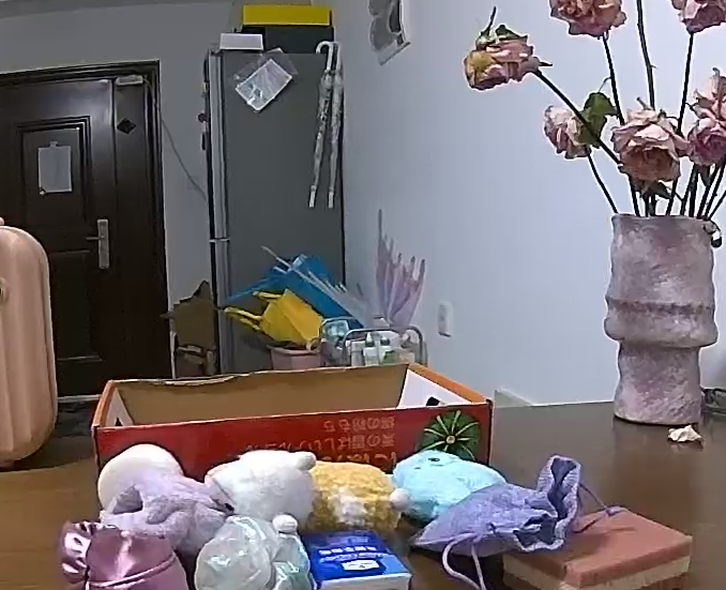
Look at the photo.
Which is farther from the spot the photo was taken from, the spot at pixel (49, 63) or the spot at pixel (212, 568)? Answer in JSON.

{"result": "spot at pixel (49, 63)"}

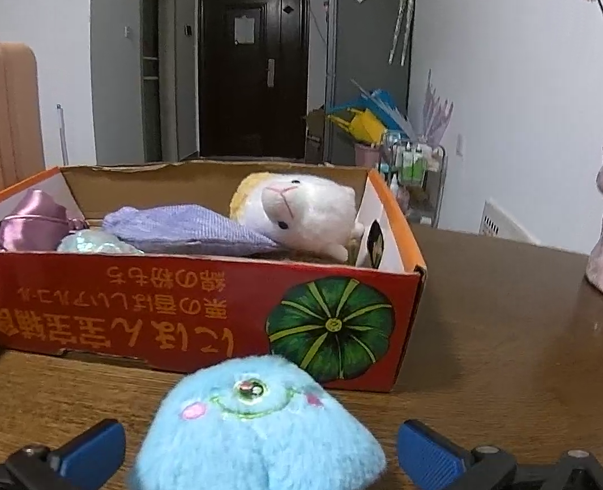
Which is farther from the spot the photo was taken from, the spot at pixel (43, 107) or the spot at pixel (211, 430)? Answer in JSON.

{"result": "spot at pixel (43, 107)"}

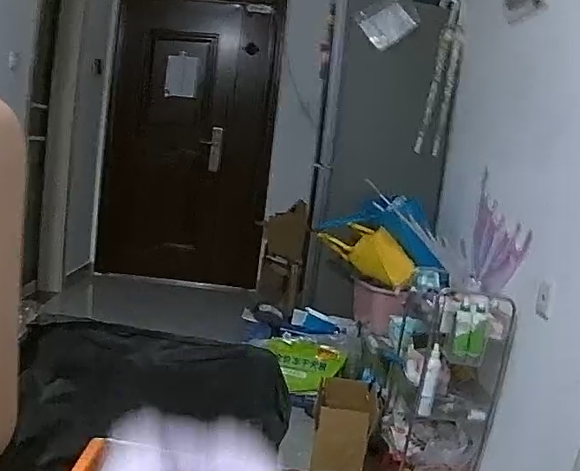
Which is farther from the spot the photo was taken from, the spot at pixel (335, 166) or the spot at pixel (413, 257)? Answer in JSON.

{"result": "spot at pixel (335, 166)"}

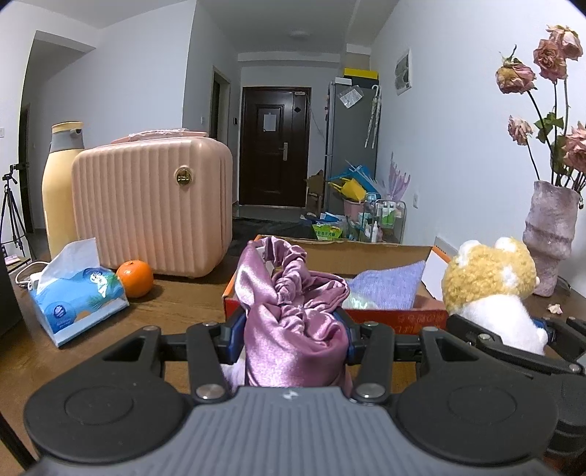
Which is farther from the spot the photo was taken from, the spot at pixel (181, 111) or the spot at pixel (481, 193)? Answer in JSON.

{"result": "spot at pixel (181, 111)"}

